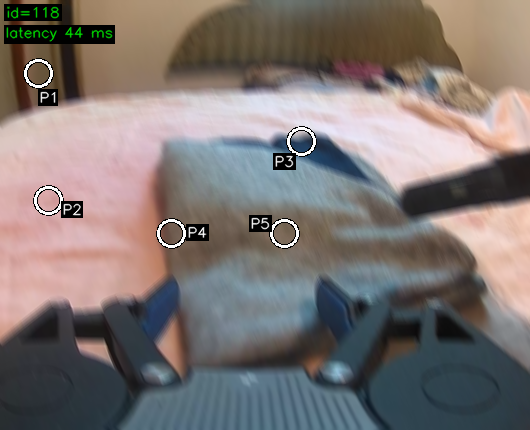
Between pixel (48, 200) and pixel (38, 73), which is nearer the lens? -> pixel (48, 200)
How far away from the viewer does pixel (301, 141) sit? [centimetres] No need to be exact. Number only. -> 33
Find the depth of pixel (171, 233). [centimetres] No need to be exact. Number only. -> 19
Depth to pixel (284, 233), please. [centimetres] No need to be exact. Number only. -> 19
